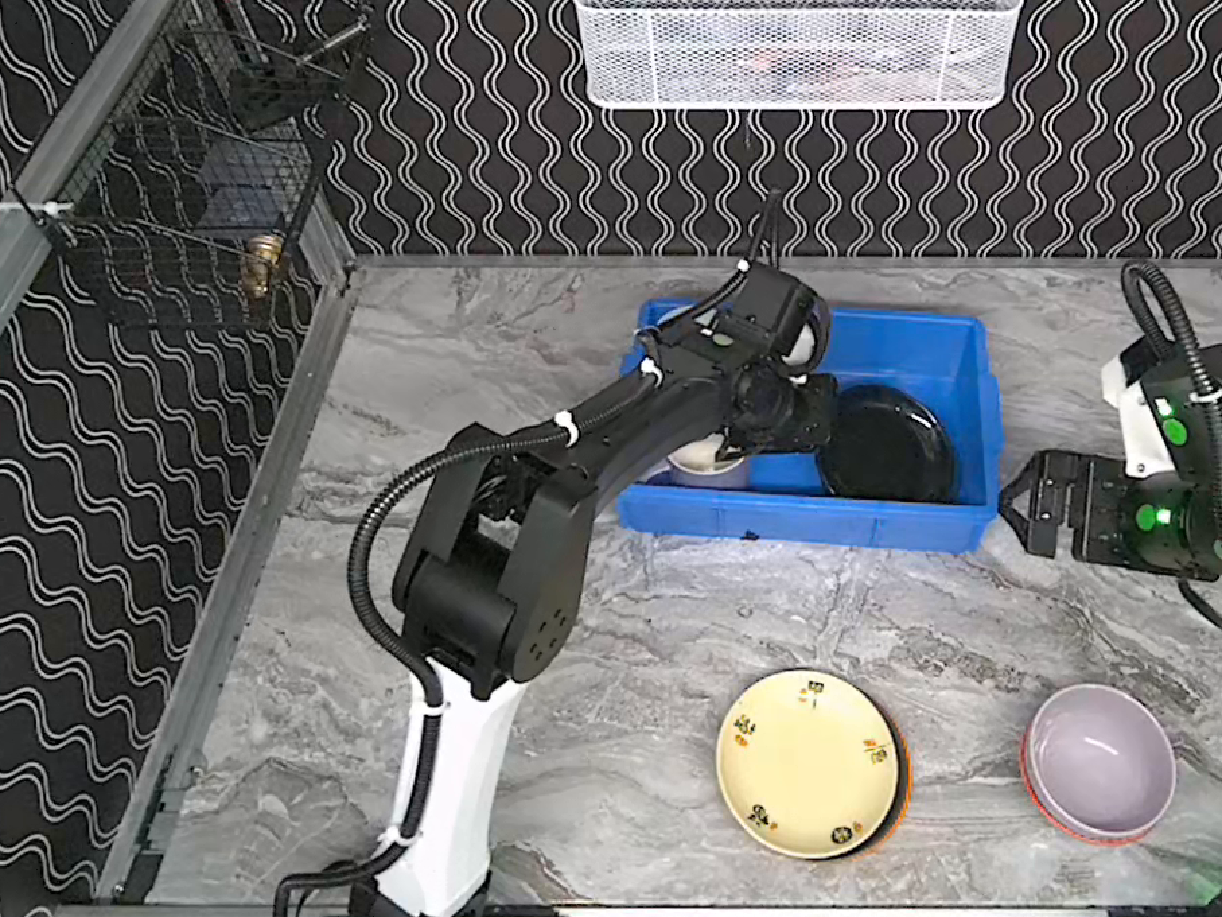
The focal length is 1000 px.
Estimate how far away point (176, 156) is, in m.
0.955
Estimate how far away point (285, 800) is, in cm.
84.2
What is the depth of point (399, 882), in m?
0.641
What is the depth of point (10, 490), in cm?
73.5
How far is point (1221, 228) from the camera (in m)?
1.226
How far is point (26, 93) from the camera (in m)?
0.751
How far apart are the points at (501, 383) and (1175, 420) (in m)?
0.778
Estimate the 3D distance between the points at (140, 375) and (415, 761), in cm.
50.3
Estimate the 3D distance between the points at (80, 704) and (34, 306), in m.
0.326
